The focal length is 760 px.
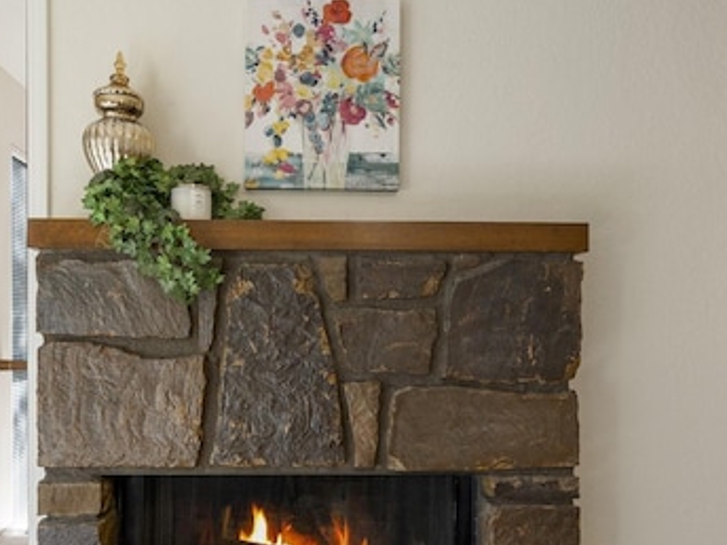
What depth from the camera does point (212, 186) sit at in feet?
6.28

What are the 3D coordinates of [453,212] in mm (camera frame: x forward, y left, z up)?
(2114, -240, 160)

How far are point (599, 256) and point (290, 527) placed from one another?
1.13 meters

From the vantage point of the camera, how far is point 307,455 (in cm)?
183

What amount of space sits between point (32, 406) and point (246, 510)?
0.64m

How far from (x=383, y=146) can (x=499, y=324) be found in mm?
577

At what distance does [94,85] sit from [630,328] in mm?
1607

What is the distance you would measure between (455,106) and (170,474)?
1238mm

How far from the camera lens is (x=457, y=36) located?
215cm

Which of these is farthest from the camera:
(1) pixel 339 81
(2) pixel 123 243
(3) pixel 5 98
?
(3) pixel 5 98

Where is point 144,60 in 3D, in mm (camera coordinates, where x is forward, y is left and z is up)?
(2067, 594, 570)

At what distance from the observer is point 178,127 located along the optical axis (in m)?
2.07

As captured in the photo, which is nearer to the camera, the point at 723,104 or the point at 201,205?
the point at 201,205

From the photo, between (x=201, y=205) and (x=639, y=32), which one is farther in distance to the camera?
(x=639, y=32)

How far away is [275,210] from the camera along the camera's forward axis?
207cm

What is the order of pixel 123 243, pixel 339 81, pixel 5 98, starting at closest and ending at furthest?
pixel 123 243, pixel 339 81, pixel 5 98

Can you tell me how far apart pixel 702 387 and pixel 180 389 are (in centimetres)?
142

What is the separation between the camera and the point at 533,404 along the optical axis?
1.90m

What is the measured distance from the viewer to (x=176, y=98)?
2069 mm

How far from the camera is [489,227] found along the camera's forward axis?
6.12 feet

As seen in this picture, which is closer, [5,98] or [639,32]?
[639,32]

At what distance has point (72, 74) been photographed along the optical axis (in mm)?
2048

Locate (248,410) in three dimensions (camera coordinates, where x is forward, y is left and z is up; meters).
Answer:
(1.82, 0.28, -0.34)
